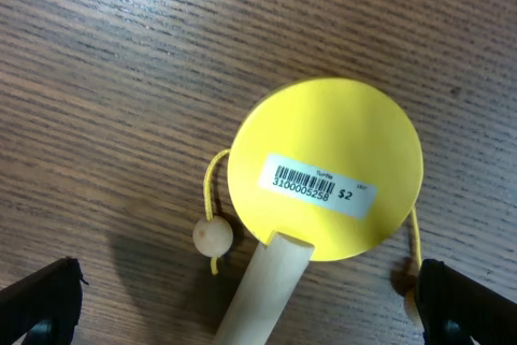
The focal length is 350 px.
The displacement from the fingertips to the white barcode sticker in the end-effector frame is 0 inches to the right, 1 inch up and 0 inches forward.
